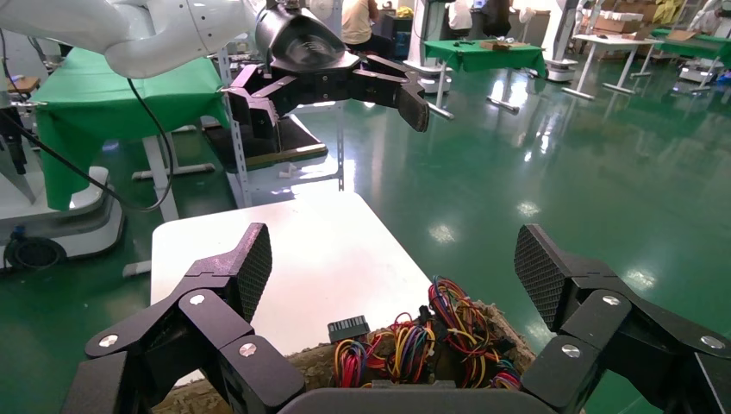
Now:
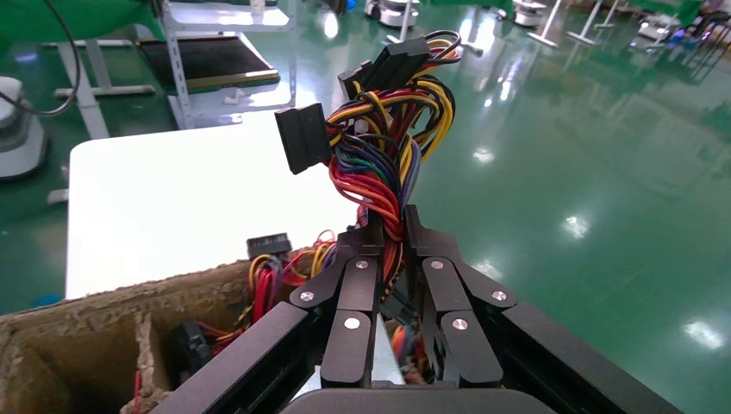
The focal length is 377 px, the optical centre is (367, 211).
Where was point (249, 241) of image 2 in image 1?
[330, 325]
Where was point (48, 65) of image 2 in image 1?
[128, 152]
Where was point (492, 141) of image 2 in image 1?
[535, 196]
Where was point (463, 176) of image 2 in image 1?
[511, 233]
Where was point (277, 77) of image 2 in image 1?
[325, 150]
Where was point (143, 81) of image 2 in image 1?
[205, 160]
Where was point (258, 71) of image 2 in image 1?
[307, 146]
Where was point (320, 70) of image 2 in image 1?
[361, 138]
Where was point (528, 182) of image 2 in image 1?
[581, 236]
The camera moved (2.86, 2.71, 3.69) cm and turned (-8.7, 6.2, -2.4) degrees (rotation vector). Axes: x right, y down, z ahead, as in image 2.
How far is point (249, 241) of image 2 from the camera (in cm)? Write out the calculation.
Match in image 1: (330, 325)
Lens distortion: small
With the camera's turn undone = (330, 325) rotated by (8.7, -6.2, 2.4) degrees = (287, 264)
Parallax in x = 287 - 249 = 38 px
Pixels from centre = 287 - 367 = -80 px
Depth = (focal length × move right - pixels from centre × move ahead) / parallax = (377 × 2.86 - (-80) × 3.69) / 38 = (1078.22 - (-295.2)) / 38 = 1373.42 / 38 = 36.1 cm
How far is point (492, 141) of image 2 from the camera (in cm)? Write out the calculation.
Match in image 1: (535, 196)
Lens distortion: small
With the camera's turn undone = (535, 196) rotated by (8.7, -6.2, 2.4) degrees = (492, 146)
Parallax in y = 146 - 141 = 5 px, too small to triangulate
Depth by eye ≈ 257.6 cm
